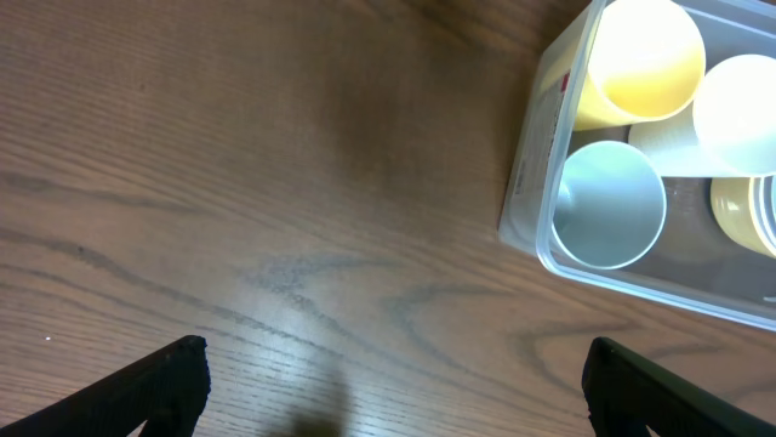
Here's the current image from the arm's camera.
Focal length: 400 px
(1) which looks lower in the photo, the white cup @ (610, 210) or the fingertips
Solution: the fingertips
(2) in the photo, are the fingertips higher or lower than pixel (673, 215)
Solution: lower
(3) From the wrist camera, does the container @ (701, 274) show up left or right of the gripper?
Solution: right
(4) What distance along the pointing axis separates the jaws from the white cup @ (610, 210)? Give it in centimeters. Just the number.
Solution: 17.8
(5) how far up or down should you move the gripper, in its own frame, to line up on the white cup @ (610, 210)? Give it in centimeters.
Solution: down: 4.3
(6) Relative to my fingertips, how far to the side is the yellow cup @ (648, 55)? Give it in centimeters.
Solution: right: 16.8
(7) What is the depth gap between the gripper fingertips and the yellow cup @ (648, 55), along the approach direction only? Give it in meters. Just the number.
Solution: 0.205
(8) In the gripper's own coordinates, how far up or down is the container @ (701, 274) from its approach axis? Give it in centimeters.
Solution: down: 11.9
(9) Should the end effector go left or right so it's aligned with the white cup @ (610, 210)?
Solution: right
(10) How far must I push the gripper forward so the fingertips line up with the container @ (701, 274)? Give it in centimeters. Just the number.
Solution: 21.0
